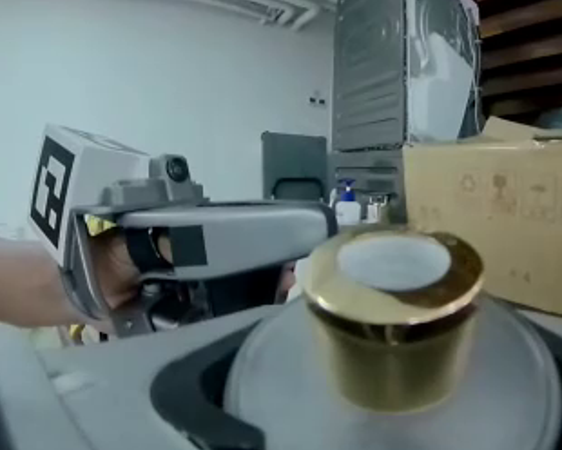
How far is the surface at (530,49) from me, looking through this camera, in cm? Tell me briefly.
Close to 122.5 cm.

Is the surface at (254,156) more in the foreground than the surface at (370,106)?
Nope.

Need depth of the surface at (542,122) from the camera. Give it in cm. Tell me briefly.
85.4 cm from the camera.

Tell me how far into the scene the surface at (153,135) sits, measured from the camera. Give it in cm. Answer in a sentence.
The camera is 244.2 cm from the surface at (153,135).

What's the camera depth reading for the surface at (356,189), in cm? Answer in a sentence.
I'd estimate 116.9 cm.

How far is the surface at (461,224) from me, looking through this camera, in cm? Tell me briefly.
About 40.7 cm from the camera.

